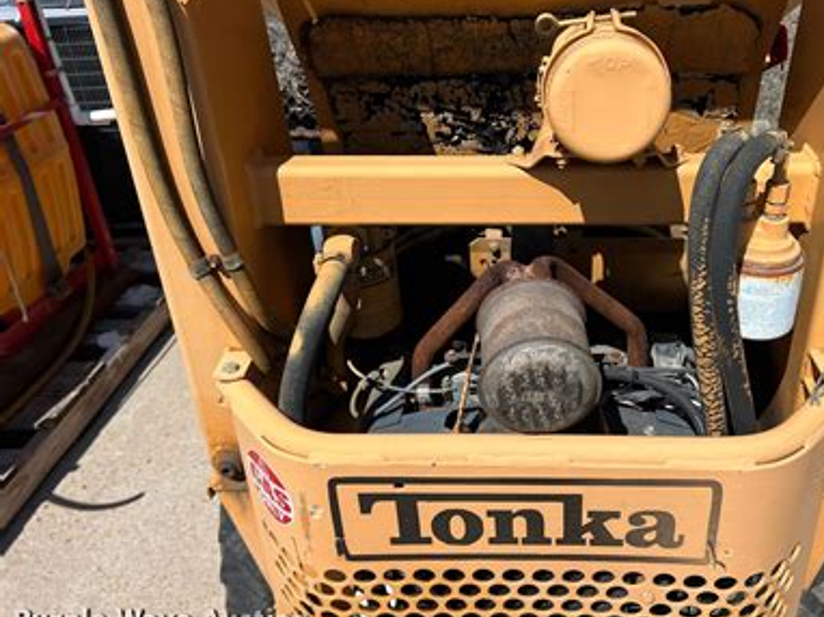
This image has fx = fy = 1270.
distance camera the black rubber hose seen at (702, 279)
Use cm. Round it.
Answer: 158
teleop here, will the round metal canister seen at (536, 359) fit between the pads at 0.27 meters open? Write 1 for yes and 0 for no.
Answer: 1
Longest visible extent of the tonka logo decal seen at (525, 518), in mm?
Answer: 460
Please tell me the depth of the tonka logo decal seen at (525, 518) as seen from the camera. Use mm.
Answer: 1539
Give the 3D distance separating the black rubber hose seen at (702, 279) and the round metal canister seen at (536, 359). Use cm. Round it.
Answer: 23
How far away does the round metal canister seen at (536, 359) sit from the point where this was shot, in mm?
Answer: 1565
